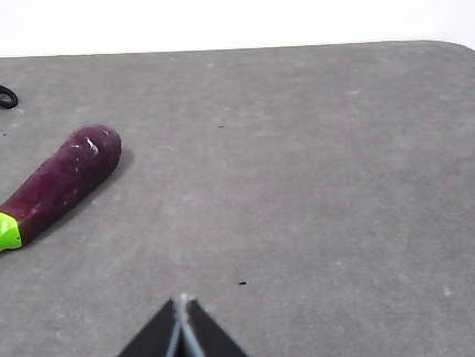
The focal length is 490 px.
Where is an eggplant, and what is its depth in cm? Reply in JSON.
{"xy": [85, 160], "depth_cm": 38.7}
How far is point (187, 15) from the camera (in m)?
0.726
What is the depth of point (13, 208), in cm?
34.2
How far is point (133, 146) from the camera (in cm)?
48.1
